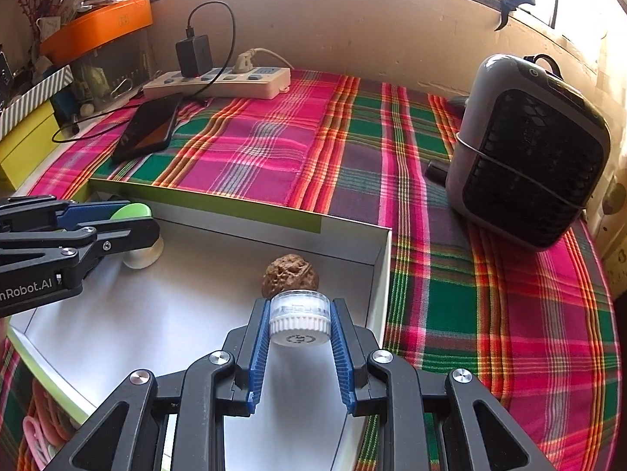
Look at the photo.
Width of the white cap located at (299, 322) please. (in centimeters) 2.5 cm
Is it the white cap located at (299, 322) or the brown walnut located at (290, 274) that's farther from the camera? the brown walnut
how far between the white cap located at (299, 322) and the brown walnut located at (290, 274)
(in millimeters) 31 mm
